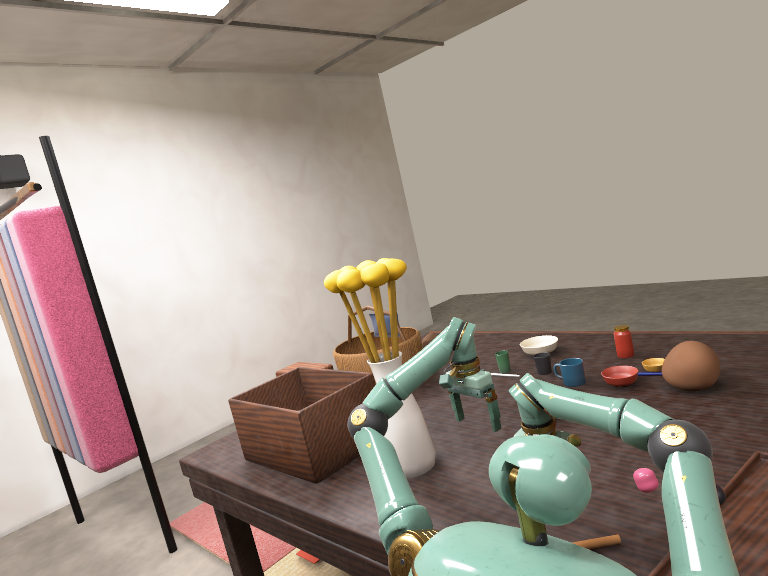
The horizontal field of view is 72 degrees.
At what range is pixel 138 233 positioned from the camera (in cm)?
456.8

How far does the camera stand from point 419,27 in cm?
530.6

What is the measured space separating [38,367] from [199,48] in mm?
2909

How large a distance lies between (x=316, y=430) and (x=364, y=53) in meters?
4.970

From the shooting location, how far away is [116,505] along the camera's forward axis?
3.870 m

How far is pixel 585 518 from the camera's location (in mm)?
1300

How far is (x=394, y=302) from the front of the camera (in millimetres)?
1657

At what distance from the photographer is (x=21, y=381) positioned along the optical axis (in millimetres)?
3919

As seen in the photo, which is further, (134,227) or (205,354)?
(205,354)

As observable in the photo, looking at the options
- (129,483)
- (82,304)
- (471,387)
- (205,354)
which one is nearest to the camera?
(471,387)

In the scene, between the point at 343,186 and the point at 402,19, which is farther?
the point at 343,186

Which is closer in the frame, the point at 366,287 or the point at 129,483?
the point at 129,483

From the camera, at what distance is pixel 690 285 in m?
6.172

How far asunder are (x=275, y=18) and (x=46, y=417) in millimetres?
3372

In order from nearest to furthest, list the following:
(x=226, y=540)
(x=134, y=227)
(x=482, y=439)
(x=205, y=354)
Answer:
(x=482, y=439)
(x=226, y=540)
(x=134, y=227)
(x=205, y=354)

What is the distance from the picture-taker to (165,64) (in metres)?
4.715

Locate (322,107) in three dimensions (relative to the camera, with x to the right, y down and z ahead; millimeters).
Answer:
(-704, -2066, 6082)

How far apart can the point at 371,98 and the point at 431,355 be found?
19.705 ft

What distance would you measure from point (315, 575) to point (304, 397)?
0.930 metres

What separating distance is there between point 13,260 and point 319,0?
2857mm

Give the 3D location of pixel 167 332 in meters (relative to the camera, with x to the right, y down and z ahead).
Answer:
(-1.912, 0.393, 4.692)

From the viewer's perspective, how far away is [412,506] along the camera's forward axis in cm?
103.0

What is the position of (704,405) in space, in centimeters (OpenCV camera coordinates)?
(103.3, 37.9, 171.3)
